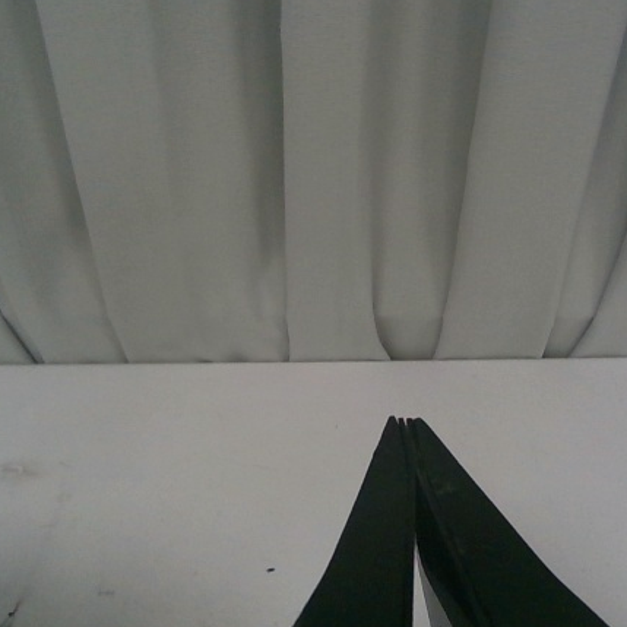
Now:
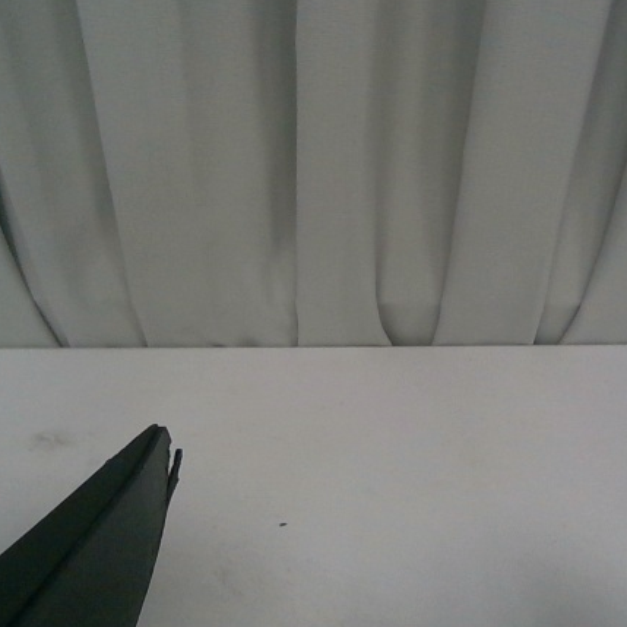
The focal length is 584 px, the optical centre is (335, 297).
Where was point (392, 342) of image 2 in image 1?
[391, 357]
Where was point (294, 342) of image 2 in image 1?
[285, 357]
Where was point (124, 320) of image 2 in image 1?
[101, 336]
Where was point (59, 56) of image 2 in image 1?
[15, 49]
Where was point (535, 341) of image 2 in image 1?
[544, 354]
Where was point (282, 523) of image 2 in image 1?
[270, 569]
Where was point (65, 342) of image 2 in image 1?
[39, 358]
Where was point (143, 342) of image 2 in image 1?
[123, 358]
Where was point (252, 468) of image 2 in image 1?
[238, 502]
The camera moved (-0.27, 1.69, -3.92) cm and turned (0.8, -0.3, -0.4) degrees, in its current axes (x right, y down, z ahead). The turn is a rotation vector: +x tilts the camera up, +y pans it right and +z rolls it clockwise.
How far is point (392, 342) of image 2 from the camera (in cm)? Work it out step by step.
Same point in image 1: (391, 357)
Lens distortion: small
Corrected for the turn = (391, 357) rotated by (-0.8, 0.3, 0.4) degrees = (394, 366)
Disparity in y = 366 - 342 = 24 px
Pixels from centre = 366 - 297 = 69 px
Depth = (focal length * move down - pixels from centre * move ahead) / disparity = (584 * 1.69 - 69 * (-3.92)) / 24 = (986.96 - (-270.48)) / 24 = 1257.44 / 24 = 52.4 cm
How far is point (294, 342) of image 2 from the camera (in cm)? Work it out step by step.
Same point in image 1: (285, 357)
Lens distortion: small
Corrected for the turn = (285, 357) rotated by (-0.8, 0.3, 0.4) degrees = (288, 365)
Disparity in y = 365 - 342 = 23 px
Pixels from centre = 365 - 297 = 68 px
Depth = (focal length * move down - pixels from centre * move ahead) / disparity = (584 * 1.69 - 68 * (-3.92)) / 23 = (986.96 - (-266.56)) / 23 = 1253.52 / 23 = 54.5 cm
